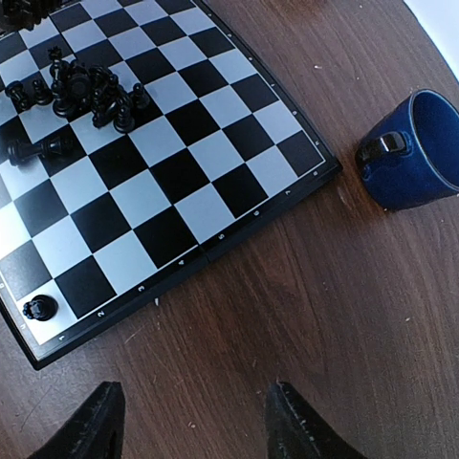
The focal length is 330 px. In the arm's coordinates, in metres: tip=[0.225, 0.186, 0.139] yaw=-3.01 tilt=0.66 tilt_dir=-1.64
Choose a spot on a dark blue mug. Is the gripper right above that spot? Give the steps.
Dark blue mug: at (417, 160)
Spot straight below the gripper: (166, 347)
Gap right in the image ~ 0.173 m
Gap up in the image ~ 0.120 m
Image right, in the arm's axes = (cos(yaw), sin(yaw)) = (cos(-3.01), sin(-3.01)) = (-0.991, -0.131)
Image up, in the arm's axes = (-sin(yaw), cos(yaw)) = (0.131, -0.991)
Move = gap right * image right + gap up * image up = 0.173 * (-0.991, -0.131) + 0.120 * (0.131, -0.991) = (-0.156, -0.142) m
Goal = tip + move = (0.225, 0.186) + (-0.156, -0.142) = (0.069, 0.044) m
Distance to move = sqrt((-0.156)**2 + (-0.142)**2) = 0.211 m
Lined up (within 0.02 m)? 0.211 >= 0.02, so no
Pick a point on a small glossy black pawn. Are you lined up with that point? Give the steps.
Small glossy black pawn: at (41, 310)
Spot straight below the gripper: (166, 347)
Gap right in the image ~ -0.083 m
Gap up in the image ~ 0.026 m
Image right, in the arm's axes = (cos(yaw), sin(yaw)) = (cos(-3.01), sin(-3.01)) = (-0.991, -0.131)
Image up, in the arm's axes = (-sin(yaw), cos(yaw)) = (0.131, -0.991)
Move = gap right * image right + gap up * image up = -0.083 * (-0.991, -0.131) + 0.026 * (0.131, -0.991) = (0.086, -0.015) m
Goal = tip + move = (0.225, 0.186) + (0.086, -0.015) = (0.311, 0.171) m
Distance to move = sqrt(0.086**2 + (-0.015)**2) = 0.087 m
Lined up (within 0.02 m)? 0.087 >= 0.02, so no
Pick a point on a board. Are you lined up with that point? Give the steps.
Board: at (98, 229)
Spot straight below the gripper: (166, 347)
Gap right in the image ~ -0.046 m
Gap up in the image ~ 0.081 m
Image right, in the arm's axes = (cos(yaw), sin(yaw)) = (cos(-3.01), sin(-3.01)) = (-0.991, -0.131)
Image up, in the arm's axes = (-sin(yaw), cos(yaw)) = (0.131, -0.991)
Move = gap right * image right + gap up * image up = -0.046 * (-0.991, -0.131) + 0.081 * (0.131, -0.991) = (0.056, -0.074) m
Goal = tip + move = (0.225, 0.186) + (0.056, -0.074) = (0.281, 0.112) m
Distance to move = sqrt(0.056**2 + (-0.074)**2) = 0.093 m
Lined up (within 0.02 m)? 0.093 >= 0.02, so no
